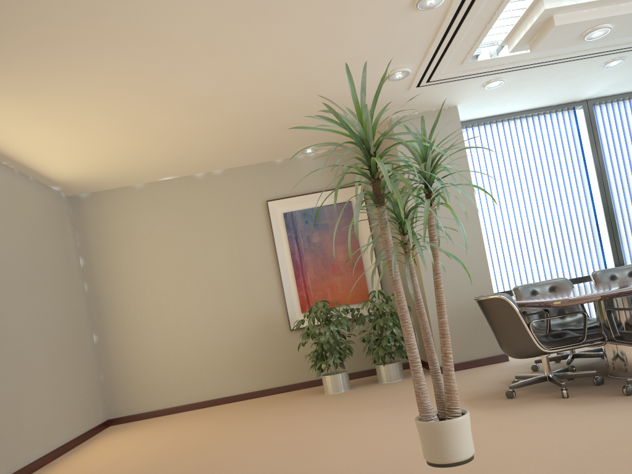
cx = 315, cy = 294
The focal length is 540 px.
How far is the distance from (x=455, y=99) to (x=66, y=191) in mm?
4855

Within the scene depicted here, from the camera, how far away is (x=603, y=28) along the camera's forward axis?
14.7 feet

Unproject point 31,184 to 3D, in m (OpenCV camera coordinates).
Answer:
(-3.18, -1.23, 6.08)

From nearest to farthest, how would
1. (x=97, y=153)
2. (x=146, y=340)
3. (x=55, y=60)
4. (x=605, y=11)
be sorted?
(x=55, y=60), (x=605, y=11), (x=97, y=153), (x=146, y=340)

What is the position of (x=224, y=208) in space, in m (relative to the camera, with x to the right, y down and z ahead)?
(-1.21, -1.14, 7.19)

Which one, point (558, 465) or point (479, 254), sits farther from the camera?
point (479, 254)

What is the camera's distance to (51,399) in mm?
5632

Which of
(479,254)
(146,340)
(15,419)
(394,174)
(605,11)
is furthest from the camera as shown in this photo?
(146,340)

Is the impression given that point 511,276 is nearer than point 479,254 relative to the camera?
No

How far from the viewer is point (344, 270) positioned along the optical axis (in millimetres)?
7171

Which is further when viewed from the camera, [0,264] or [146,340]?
[146,340]

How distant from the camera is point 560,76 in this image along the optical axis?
603 cm

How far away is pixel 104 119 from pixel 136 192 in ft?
7.47

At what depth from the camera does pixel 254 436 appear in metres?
4.77

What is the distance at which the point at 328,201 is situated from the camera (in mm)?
7213

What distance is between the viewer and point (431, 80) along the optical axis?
542 centimetres

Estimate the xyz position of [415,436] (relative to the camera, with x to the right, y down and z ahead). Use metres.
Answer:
(0.69, 0.99, 3.81)

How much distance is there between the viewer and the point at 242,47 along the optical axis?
13.5ft

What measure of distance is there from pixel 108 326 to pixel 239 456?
3704 mm

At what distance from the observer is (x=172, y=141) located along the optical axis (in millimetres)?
5801

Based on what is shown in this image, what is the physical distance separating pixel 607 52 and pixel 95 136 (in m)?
5.21

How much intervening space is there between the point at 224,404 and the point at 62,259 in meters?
2.68

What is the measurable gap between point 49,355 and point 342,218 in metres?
3.85
